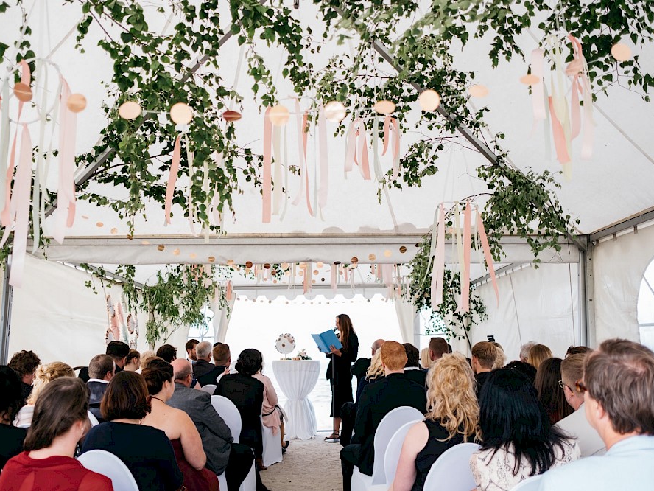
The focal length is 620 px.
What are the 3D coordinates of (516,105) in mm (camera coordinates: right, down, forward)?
(1355, -1002, 4404)

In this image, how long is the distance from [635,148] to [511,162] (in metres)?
0.99

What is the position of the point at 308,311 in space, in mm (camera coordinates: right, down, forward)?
(-479, 1681, 15745)

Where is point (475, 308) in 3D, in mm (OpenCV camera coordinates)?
(2650, 1124, 11011)

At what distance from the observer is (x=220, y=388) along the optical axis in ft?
15.1

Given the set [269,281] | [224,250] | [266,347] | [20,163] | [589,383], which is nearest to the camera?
[589,383]

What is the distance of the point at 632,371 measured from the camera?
1.17 meters

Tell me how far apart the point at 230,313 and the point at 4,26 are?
9.79 m

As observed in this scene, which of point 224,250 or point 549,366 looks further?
point 224,250

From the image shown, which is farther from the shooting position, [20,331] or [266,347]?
[266,347]

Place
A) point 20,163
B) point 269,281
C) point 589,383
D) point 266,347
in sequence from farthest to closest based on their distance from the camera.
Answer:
point 266,347 > point 269,281 > point 20,163 > point 589,383

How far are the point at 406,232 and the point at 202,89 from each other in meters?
3.75

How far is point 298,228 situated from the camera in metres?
6.20

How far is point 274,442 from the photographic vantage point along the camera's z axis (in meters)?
5.65

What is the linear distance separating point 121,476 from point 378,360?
2612 mm

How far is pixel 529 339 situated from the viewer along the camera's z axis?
901 centimetres

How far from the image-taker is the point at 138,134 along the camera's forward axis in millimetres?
3323

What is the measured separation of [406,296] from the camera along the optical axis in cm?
1198

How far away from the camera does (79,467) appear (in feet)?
5.73

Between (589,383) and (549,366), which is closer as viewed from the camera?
(589,383)

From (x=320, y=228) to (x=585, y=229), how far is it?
262 cm

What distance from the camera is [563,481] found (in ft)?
3.81

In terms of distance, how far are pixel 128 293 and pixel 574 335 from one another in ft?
20.0
